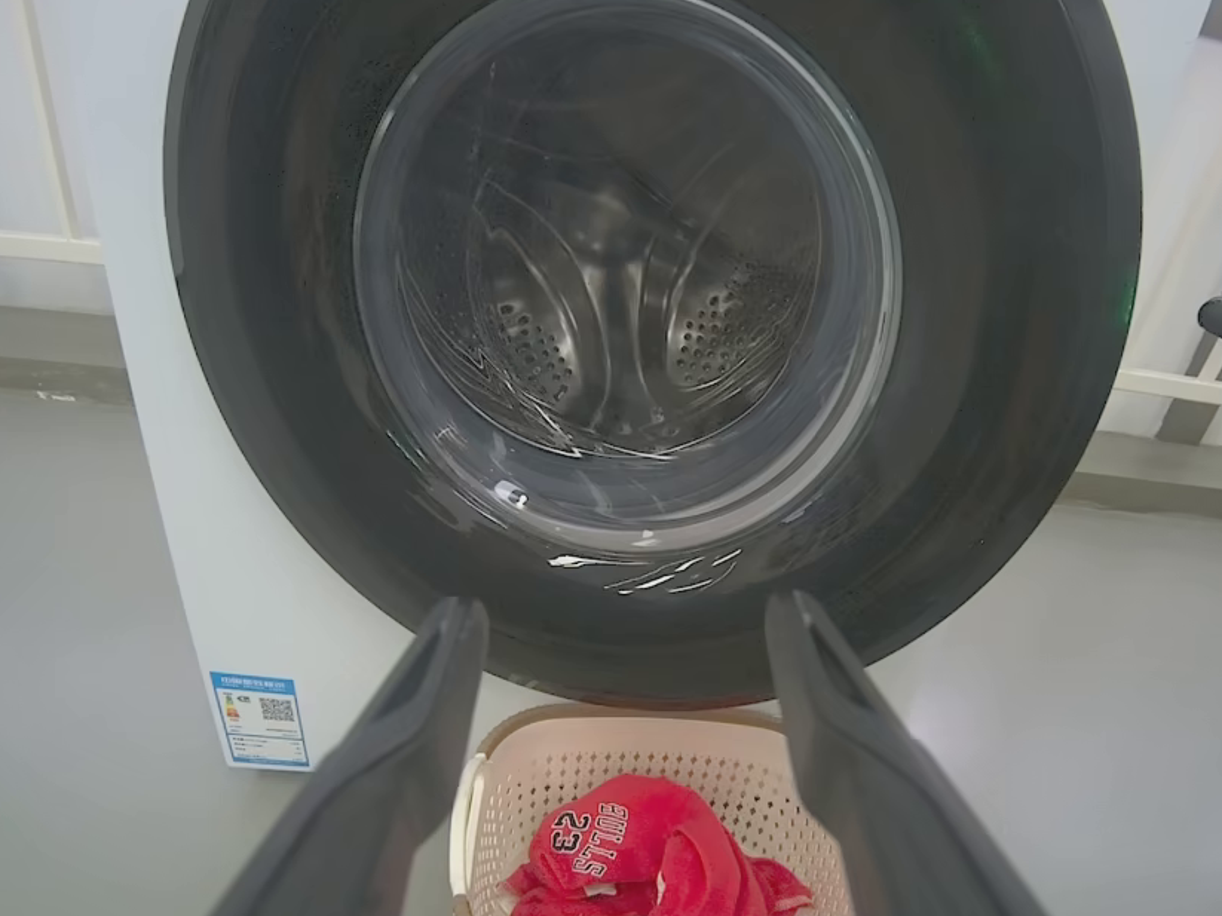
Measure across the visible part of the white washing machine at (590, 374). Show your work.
True size ≈ 55.3 cm
Endpoints: (131, 374), (1111, 374)
Size in pixels = 1111 - 131 = 980 px
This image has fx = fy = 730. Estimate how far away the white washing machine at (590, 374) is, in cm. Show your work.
Distance = focal length · true size / size in pixels = 730 · 55.3 / 980 = 41.2 cm
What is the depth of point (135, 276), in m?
0.422
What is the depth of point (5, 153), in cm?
113.4
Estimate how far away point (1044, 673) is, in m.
0.921
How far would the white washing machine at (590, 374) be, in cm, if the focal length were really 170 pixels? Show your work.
Distance = focal length · true size / size in pixels = 170 · 55.3 / 980 = 9.6 cm
